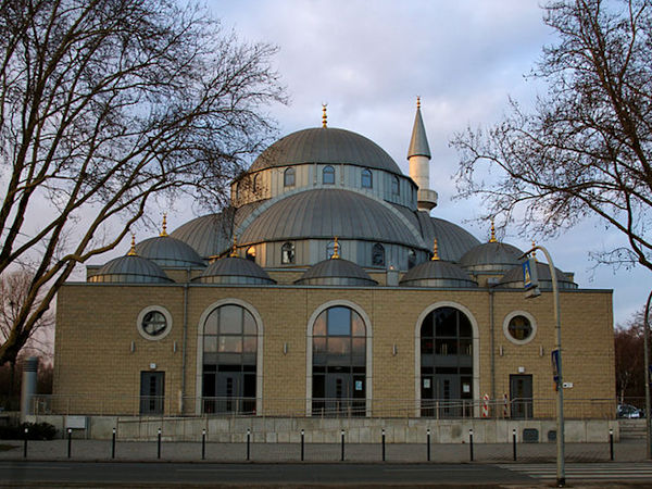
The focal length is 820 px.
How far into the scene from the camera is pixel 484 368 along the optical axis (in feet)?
125

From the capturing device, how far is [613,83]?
657 inches

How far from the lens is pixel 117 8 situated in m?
16.1

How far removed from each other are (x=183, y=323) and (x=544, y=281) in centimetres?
1781

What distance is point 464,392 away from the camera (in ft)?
125

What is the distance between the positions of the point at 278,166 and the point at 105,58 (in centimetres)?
3557

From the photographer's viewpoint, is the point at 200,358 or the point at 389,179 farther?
the point at 389,179

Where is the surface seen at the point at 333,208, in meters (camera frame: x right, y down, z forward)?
(0.40, -2.09, 46.75)

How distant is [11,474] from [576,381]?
26.5 m

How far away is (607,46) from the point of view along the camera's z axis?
17.0 meters

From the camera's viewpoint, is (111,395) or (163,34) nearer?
(163,34)

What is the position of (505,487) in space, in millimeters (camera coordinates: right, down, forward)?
(3816, 5153, 17312)

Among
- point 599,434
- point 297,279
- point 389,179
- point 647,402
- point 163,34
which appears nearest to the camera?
point 163,34

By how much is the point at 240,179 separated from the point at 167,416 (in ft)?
62.0

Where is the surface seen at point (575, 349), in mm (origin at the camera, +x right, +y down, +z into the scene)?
(11624, 4887, 38031)

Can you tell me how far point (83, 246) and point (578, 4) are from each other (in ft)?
37.3

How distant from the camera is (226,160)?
17.7 meters

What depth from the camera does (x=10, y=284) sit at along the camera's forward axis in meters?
62.6

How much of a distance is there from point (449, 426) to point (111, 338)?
1537 cm

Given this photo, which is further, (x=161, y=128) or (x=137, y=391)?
(x=137, y=391)

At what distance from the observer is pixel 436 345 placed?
38.3 meters

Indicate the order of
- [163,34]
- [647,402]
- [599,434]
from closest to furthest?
[163,34] < [647,402] < [599,434]

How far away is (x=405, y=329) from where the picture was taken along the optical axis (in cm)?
3812
